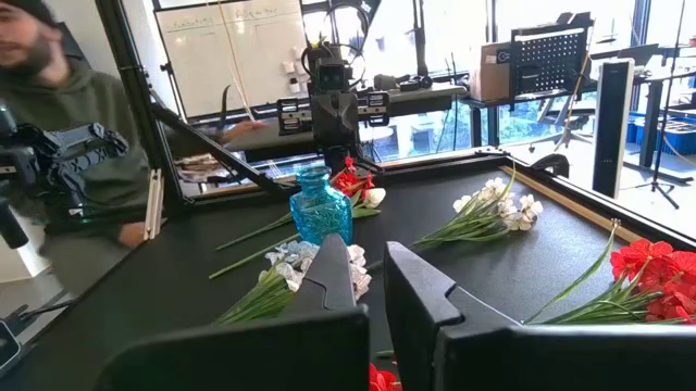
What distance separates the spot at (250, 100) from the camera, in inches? It's roughly 124.3 in from the lens.
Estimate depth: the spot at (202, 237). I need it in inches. Roughly 24.8 in.
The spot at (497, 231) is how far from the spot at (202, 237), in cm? I'd say 49.1 cm.
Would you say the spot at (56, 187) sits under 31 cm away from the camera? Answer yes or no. No.
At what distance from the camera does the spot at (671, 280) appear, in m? I'd estimate 0.302 m.
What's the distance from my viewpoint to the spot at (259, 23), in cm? Close to 296.9 cm.
